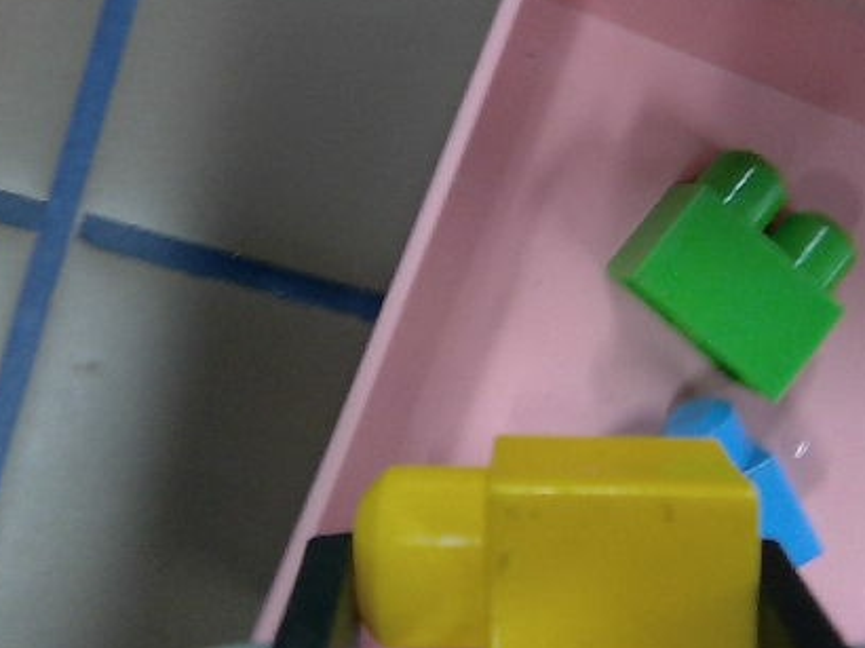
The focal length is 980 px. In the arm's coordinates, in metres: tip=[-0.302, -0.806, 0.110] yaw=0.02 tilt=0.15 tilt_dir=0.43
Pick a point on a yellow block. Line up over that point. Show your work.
Yellow block: pixel (585, 589)
Where the gripper would land: (555, 575)
Error right in the image ≈ -0.001 m
Error up in the image ≈ 0.007 m
Image right, in the arm's axes = (cos(yaw), sin(yaw)) = (cos(0.02), sin(0.02)) = (1.000, 0.020)
Image up, in the arm's axes = (-sin(yaw), cos(yaw)) = (-0.020, 1.000)
Move = error right × image right + error up × image up = -0.001 × (1.000, 0.020) + 0.007 × (-0.020, 1.000) = (-0.001, 0.007) m
Goal = tip + move = (-0.302, -0.806) + (-0.001, 0.007) = (-0.303, -0.799) m
Length of the move = √((-0.001)² + 0.007²) = 0.007 m
Lined up before moving (within 0.02 m)? 0.007 < 0.02, so yes
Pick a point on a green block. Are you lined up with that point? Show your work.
Green block: pixel (739, 281)
Where the gripper would land: (555, 575)
Error right in the image ≈ 0.077 m
Error up in the image ≈ 0.035 m
Image right, in the arm's axes = (cos(yaw), sin(yaw)) = (cos(0.02), sin(0.02)) = (1.000, 0.020)
Image up, in the arm's axes = (-sin(yaw), cos(yaw)) = (-0.020, 1.000)
Move = error right × image right + error up × image up = 0.077 × (1.000, 0.020) + 0.035 × (-0.020, 1.000) = (0.076, 0.037) m
Goal = tip + move = (-0.302, -0.806) + (0.076, 0.037) = (-0.226, -0.769) m
Length of the move = √(0.076² + 0.037²) = 0.085 m
Lined up (within 0.02 m)? 0.085 ≥ 0.02, so no
